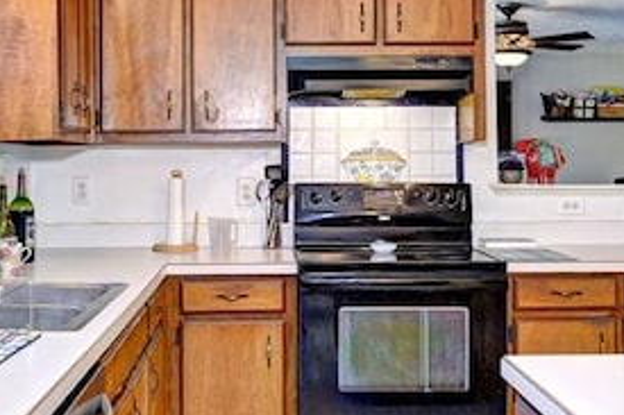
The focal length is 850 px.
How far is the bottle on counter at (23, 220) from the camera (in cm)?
314.8
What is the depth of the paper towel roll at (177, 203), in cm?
349.6
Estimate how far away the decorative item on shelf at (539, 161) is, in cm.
521.5
